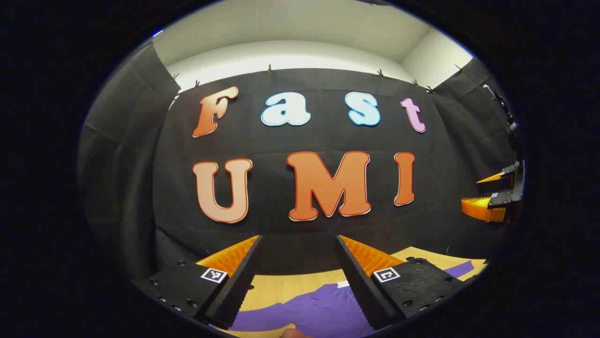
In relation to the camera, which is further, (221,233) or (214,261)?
(221,233)

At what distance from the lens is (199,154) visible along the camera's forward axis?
64.5 cm

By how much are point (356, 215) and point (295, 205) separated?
0.301 metres

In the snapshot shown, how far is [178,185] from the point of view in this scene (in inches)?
24.47

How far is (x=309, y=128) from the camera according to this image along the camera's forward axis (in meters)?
0.680

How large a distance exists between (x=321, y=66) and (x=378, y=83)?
1.292 feet

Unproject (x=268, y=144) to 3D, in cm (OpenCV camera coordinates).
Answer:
(-13.9, -14.2, 66.6)

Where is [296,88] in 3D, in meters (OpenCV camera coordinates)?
(-0.017, -0.515, 0.697)

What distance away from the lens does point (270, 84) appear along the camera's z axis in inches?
27.42

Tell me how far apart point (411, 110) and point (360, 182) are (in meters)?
0.729

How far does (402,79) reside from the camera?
76.9cm

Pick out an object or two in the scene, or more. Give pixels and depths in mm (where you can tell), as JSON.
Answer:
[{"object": "wooden table", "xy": [281, 284], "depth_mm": 554}, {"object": "purple garment", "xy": [318, 310]}]

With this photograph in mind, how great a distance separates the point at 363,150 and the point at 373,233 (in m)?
0.490

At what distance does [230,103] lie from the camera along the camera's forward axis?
2.232 feet

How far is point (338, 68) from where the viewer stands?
29.62 inches

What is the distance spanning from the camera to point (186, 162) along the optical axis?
636 mm
